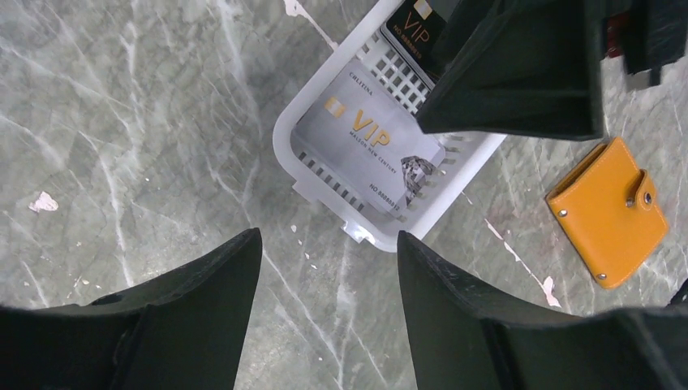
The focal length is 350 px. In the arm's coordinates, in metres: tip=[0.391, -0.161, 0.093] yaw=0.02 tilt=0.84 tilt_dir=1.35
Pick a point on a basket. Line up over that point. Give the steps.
Basket: at (373, 227)
Going straight down, the gripper lands at: (301, 214)
Error right in the image ≈ 0.036 m
Error up in the image ≈ -0.003 m
Image right, in the arm's axes = (cos(yaw), sin(yaw)) = (cos(0.02), sin(0.02)) = (1.000, 0.020)
Image up, in the arm's axes = (-sin(yaw), cos(yaw)) = (-0.020, 1.000)
Move = error right · image right + error up · image up = 0.036 · (1.000, 0.020) + (-0.003) · (-0.020, 1.000) = (0.036, -0.002) m
Goal = tip + move = (0.391, -0.161) + (0.036, -0.002) = (0.427, -0.163) m
Distance to move = √(0.036² + (-0.002)²) = 0.036 m
Already lined up (within 0.02 m)? 0.036 ≥ 0.02, so no
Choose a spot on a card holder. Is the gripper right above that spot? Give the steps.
Card holder: at (605, 209)
Going straight down, the gripper lands at: (301, 214)
Error right in the image ≈ 0.244 m
Error up in the image ≈ 0.001 m
Image right, in the arm's axes = (cos(yaw), sin(yaw)) = (cos(0.02), sin(0.02)) = (1.000, 0.020)
Image up, in the arm's axes = (-sin(yaw), cos(yaw)) = (-0.020, 1.000)
Move = error right · image right + error up · image up = 0.244 · (1.000, 0.020) + 0.001 · (-0.020, 1.000) = (0.244, 0.006) m
Goal = tip + move = (0.391, -0.161) + (0.244, 0.006) = (0.635, -0.155) m
Distance to move = √(0.244² + 0.006²) = 0.244 m
Lined up (within 0.02 m)? 0.244 ≥ 0.02, so no
